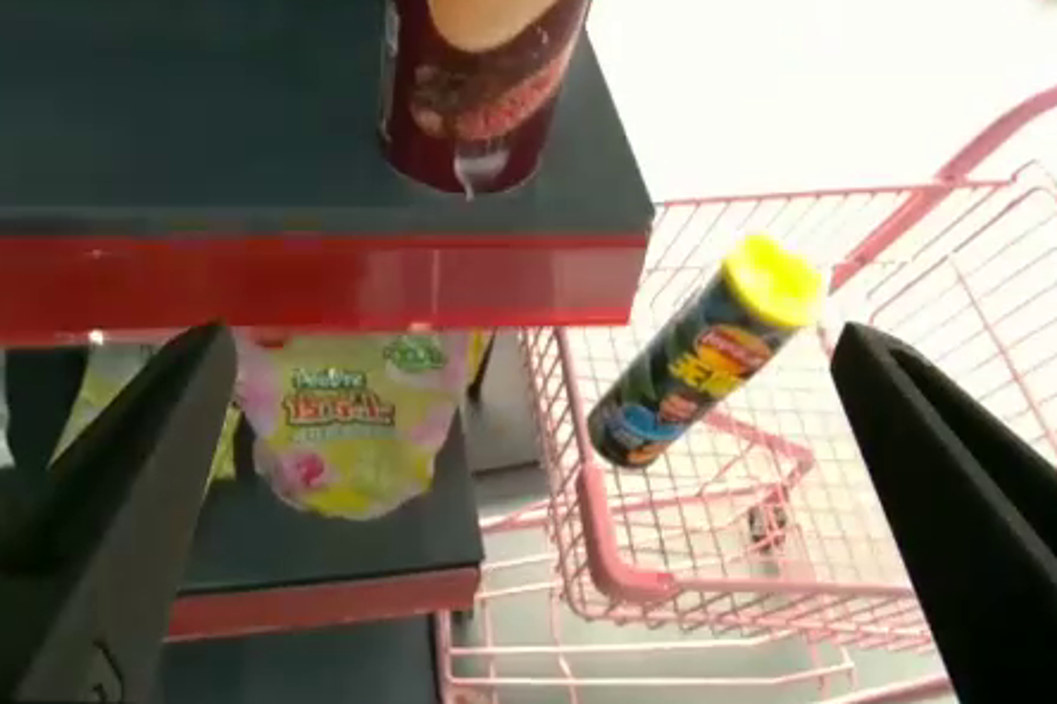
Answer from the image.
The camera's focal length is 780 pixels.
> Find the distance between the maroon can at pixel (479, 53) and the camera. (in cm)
The maroon can at pixel (479, 53) sits about 24.2 centimeters away.
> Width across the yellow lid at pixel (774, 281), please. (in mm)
roughly 62 millimeters
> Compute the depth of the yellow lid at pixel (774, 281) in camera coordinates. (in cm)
The yellow lid at pixel (774, 281) sits about 46.6 centimeters away.
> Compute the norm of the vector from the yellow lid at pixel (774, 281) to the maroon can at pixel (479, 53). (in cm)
Roughly 29.0 centimeters.
